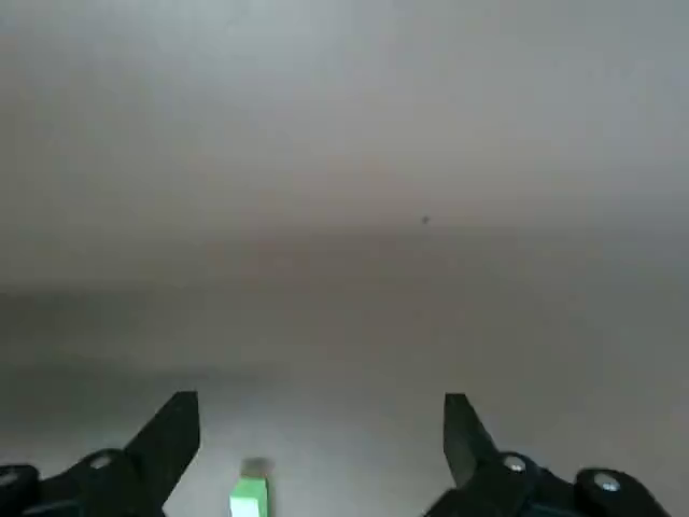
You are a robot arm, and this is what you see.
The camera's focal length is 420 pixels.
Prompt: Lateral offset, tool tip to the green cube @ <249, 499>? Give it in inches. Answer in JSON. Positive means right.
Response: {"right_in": -2.5}

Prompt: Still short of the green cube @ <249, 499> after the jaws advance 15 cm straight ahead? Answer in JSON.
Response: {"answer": false}

